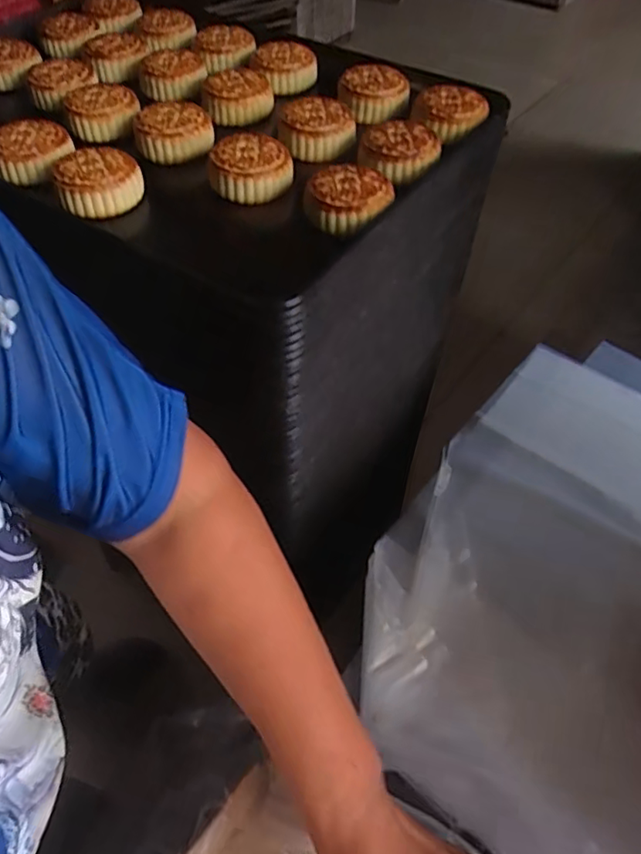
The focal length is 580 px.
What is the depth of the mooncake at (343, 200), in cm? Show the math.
Edges: (303, 199), (394, 199)
Real size ≈ 7.7 cm
Apparent size = 394 − 303 = 91 px
Distance = focal length × real size / apparent size = 580 × 7.7 / 91 = 49.1 cm
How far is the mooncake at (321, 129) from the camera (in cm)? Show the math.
Edges: (277, 129), (356, 129)
Real size ≈ 8.0 cm
Apparent size = 356 − 277 = 79 px
Distance = focal length × real size / apparent size = 580 × 8.0 / 79 = 58.7 cm
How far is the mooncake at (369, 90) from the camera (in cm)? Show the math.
Edges: (337, 94), (410, 94)
Real size ≈ 8.0 cm
Apparent size = 410 − 337 = 73 px
Distance = focal length × real size / apparent size = 580 × 8.0 / 73 = 63.6 cm
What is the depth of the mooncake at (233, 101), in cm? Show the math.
Edges: (201, 97), (274, 97)
Real size ≈ 7.9 cm
Apparent size = 274 − 201 = 73 px
Distance = focal length × real size / apparent size = 580 × 7.9 / 73 = 62.8 cm
